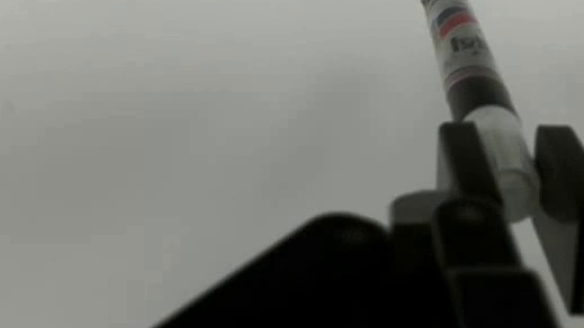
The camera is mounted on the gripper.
1. What's the distance from my viewpoint to the surface at x=200, y=101?
415 millimeters
2. How much more depth does the surface at x=200, y=57 have than the surface at x=474, y=160?
264 millimeters
3. Find the depth of the surface at x=51, y=94.
420 millimeters
4. How far does the camera sit from the surface at x=107, y=54?
416 millimeters
